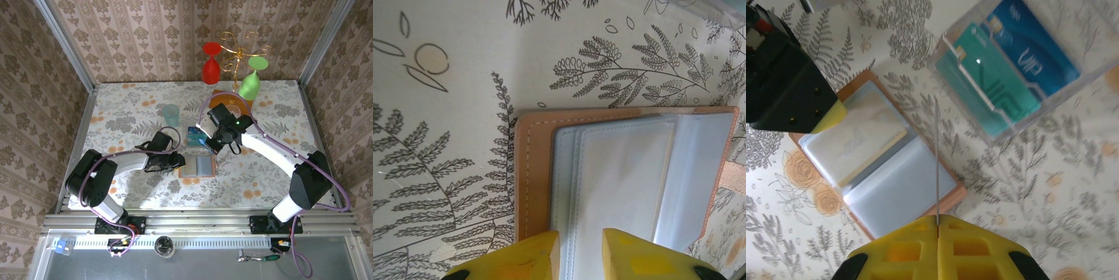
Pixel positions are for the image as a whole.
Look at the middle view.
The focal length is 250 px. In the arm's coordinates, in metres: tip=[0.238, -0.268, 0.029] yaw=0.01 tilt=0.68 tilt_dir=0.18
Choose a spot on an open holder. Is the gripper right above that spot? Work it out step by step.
Open holder: at (537, 170)
Going straight down, the gripper lands at: (575, 236)
Offset right in the picture ≈ -0.013 m
Offset up in the picture ≈ 0.030 m
Picture right, in the arm's axes = (cos(yaw), sin(yaw)) = (cos(0.01), sin(0.01)) = (1.000, 0.010)
Picture up, in the arm's axes = (-sin(yaw), cos(yaw)) = (-0.010, 1.000)
Move = offset right × picture right + offset up × picture up = -0.013 × (1.000, 0.010) + 0.030 × (-0.010, 1.000) = (-0.013, 0.030) m
New position = tip + move = (0.238, -0.268) + (-0.013, 0.030) = (0.225, -0.238) m
Length of the move = √((-0.013)² + 0.030²) = 0.033 m
Lined up (within 0.02 m)? 0.033 ≥ 0.02, so no
